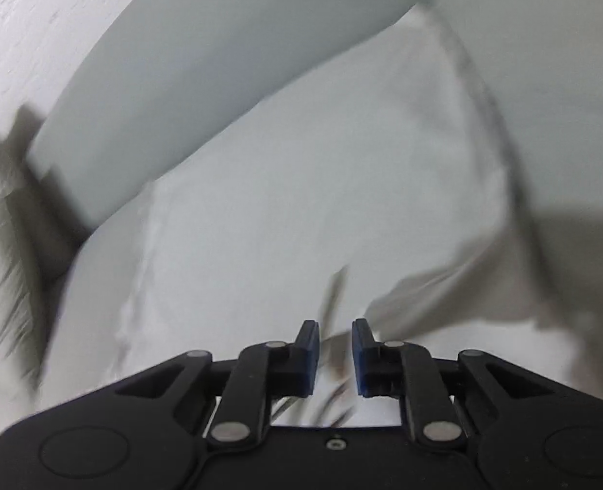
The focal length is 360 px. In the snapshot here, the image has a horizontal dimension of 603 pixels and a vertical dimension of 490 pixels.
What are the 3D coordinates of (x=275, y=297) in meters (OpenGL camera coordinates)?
(-0.020, -0.039, -0.270)

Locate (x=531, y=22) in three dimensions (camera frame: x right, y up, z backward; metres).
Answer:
(0.155, 0.157, -0.179)

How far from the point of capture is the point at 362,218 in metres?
0.255

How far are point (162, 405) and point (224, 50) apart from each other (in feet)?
1.545

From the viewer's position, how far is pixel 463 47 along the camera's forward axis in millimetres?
258

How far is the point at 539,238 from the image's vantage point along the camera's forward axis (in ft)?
0.521

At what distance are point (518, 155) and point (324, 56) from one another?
0.295m

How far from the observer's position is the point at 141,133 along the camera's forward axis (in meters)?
0.542

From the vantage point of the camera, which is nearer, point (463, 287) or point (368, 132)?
point (463, 287)

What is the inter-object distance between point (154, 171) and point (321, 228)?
424 mm

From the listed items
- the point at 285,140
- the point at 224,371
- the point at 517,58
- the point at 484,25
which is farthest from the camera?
the point at 285,140

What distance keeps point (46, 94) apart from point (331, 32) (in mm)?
694

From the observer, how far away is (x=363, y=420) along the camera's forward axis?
164 millimetres

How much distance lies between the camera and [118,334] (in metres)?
0.404

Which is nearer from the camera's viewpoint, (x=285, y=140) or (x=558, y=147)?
(x=558, y=147)

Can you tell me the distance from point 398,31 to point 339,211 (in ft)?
0.764

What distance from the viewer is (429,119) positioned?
26.4cm

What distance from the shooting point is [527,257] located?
16.2 cm

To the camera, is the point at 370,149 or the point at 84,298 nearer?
the point at 370,149

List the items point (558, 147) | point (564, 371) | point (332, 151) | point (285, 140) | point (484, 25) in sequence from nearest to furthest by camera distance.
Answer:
point (564, 371) → point (558, 147) → point (484, 25) → point (332, 151) → point (285, 140)

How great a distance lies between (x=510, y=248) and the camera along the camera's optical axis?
0.172 meters

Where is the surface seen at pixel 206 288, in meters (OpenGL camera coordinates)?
(-0.090, -0.040, -0.332)

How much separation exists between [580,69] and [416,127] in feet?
0.465
